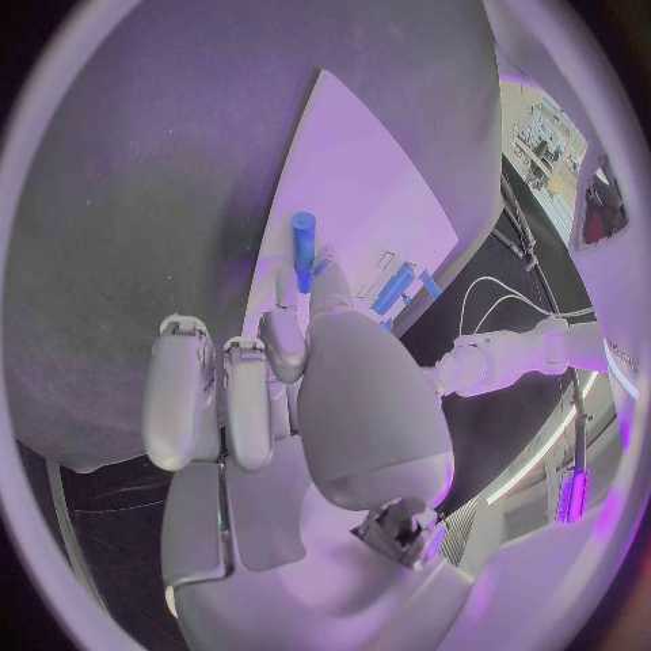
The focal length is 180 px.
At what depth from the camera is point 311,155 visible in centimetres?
8.1

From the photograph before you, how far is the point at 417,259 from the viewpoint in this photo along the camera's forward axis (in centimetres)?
24.6

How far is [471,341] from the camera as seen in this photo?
13.57 inches

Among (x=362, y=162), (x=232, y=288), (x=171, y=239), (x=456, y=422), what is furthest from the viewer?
(x=456, y=422)

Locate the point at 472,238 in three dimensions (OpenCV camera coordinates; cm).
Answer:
(41.3, -18.7, 36.8)

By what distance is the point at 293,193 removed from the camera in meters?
0.092

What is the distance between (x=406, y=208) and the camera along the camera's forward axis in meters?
0.152

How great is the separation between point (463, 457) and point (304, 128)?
1230mm

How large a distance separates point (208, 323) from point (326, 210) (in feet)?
0.364

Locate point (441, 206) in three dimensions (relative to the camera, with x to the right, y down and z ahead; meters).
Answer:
(0.155, -0.119, 0.182)

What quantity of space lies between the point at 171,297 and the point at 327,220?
0.367 feet

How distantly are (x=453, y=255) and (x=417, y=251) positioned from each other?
236mm

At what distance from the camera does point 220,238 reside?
0.090 meters

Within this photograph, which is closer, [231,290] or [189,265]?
[189,265]

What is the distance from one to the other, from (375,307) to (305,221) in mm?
146

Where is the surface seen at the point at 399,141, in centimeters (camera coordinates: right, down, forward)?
(5.7, -10.3, 9.7)

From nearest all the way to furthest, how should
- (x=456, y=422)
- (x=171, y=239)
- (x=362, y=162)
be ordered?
1. (x=171, y=239)
2. (x=362, y=162)
3. (x=456, y=422)

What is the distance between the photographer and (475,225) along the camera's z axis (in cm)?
31.2

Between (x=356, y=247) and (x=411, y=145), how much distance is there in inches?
3.34

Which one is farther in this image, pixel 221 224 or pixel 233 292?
pixel 233 292

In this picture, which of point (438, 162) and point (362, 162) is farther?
point (438, 162)

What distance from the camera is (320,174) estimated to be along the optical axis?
92 millimetres

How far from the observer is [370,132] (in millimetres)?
84
